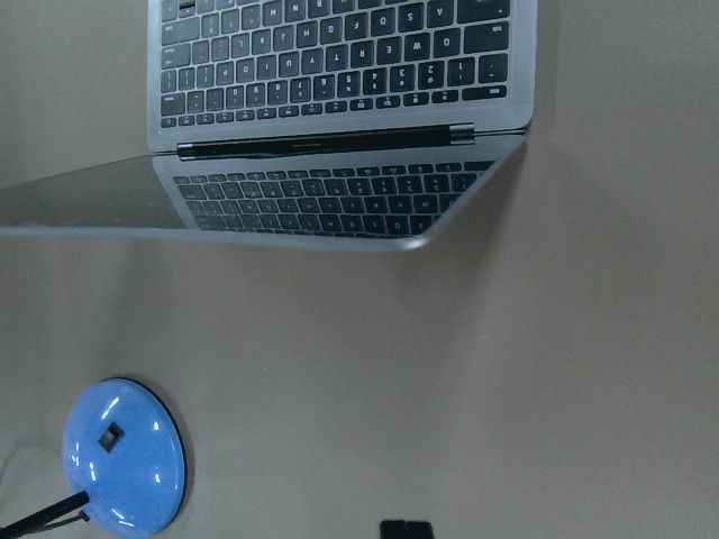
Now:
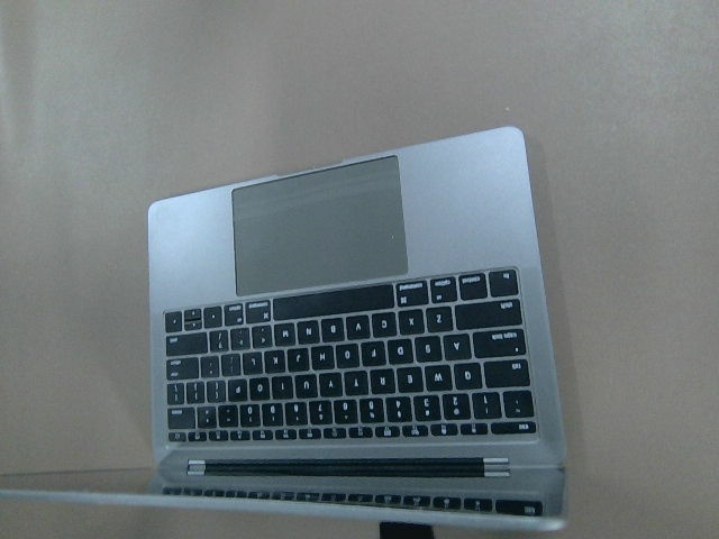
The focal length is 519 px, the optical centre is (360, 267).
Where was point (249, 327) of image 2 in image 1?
[239, 8]
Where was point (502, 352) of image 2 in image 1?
[485, 15]
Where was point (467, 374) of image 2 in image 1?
[446, 41]
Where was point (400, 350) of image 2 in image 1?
[383, 20]
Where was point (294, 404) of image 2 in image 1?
[276, 83]
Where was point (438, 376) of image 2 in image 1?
[417, 45]
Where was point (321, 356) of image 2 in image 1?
[306, 32]
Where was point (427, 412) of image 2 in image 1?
[402, 82]
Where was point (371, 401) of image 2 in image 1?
[349, 75]
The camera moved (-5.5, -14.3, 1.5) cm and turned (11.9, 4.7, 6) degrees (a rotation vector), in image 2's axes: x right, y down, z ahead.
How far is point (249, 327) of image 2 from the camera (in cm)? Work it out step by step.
Match in image 1: (239, 8)
Lens distortion: small
With the camera's turn undone = (239, 8) rotated by (-11.9, -4.7, -6) degrees = (184, 142)
Shift in y = 142 − 327 = -185 px
Pixels from centre = 142 − 267 = -125 px
Depth = (focal length × move down − pixels from centre × move ahead) ÷ shift = (519 × (-14.3) − (-125) × 1.5) ÷ (-185) = (-7421.7 − (-187.5)) ÷ (-185) = -7234.2 ÷ (-185) = 39.1 cm
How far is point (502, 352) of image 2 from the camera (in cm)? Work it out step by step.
Match in image 1: (485, 15)
Lens distortion: small
With the camera's turn undone = (485, 15) rotated by (-11.9, -4.7, -6) degrees = (414, 132)
Shift in y = 132 − 352 = -220 px
Pixels from centre = 132 − 267 = -135 px
Depth = (focal length × move down − pixels from centre × move ahead) ÷ shift = (519 × (-14.3) − (-135) × 1.5) ÷ (-220) = (-7421.7 − (-202.5)) ÷ (-220) = -7219.2 ÷ (-220) = 32.8 cm
